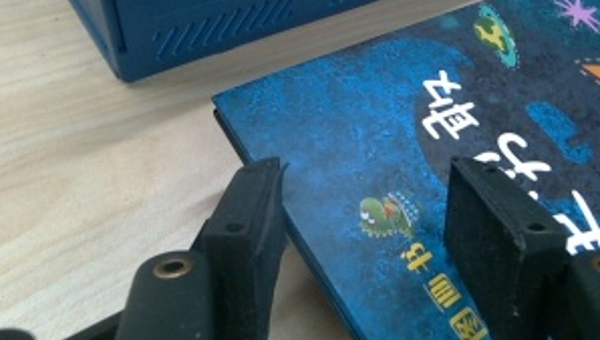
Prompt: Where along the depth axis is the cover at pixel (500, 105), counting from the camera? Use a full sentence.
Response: The camera sees the cover at pixel (500, 105) at a depth of 5 in.

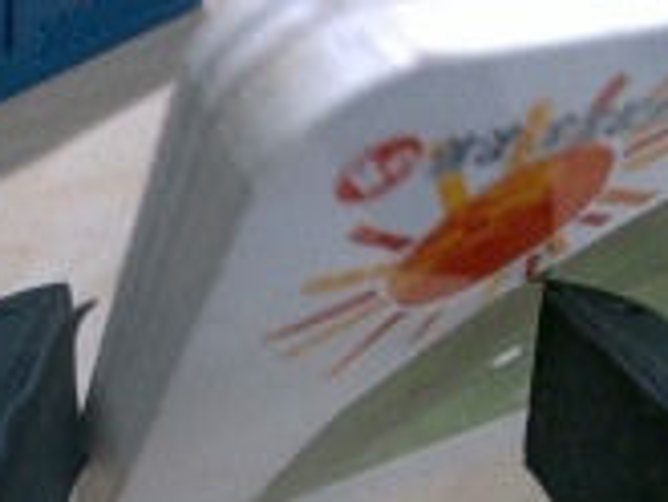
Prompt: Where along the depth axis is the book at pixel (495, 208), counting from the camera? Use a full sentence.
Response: The camera sees the book at pixel (495, 208) at a depth of 4 in.

